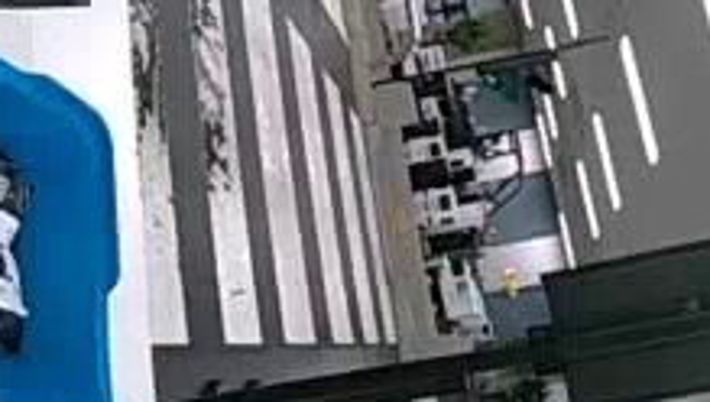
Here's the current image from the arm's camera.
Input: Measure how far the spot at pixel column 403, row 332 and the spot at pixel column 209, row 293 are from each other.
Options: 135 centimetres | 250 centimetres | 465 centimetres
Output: 465 centimetres
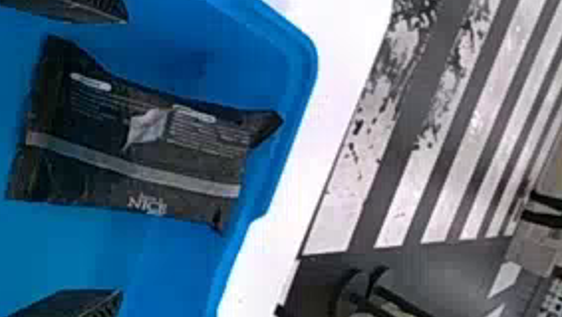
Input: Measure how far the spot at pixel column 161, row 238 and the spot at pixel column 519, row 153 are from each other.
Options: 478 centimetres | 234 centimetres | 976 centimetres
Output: 478 centimetres
